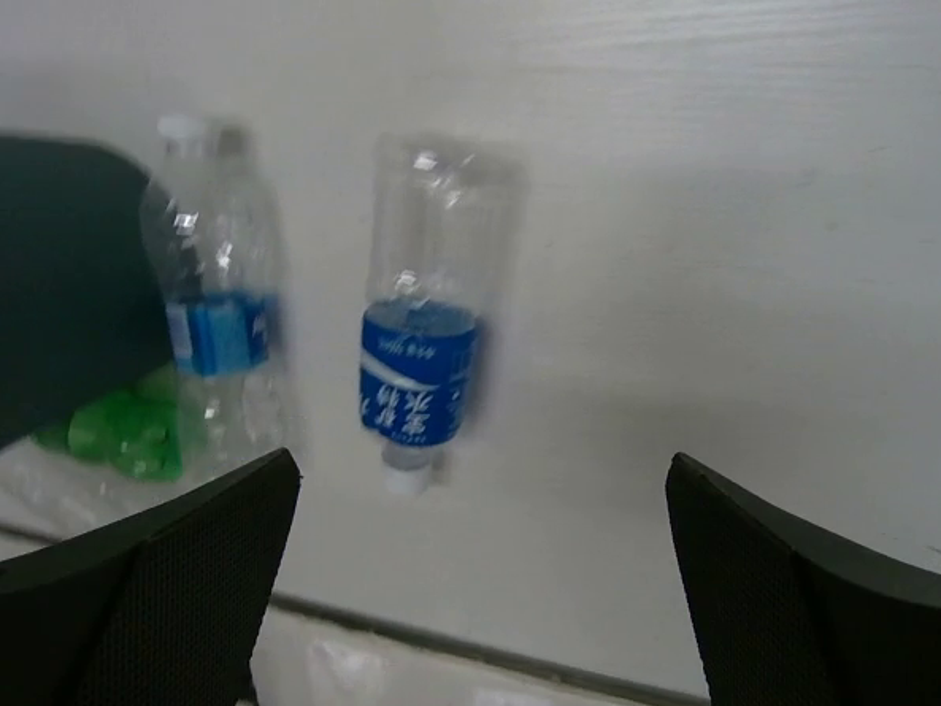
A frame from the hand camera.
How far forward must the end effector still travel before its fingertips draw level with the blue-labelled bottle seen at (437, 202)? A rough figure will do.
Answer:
0.23 m
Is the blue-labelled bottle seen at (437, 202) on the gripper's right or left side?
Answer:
Left
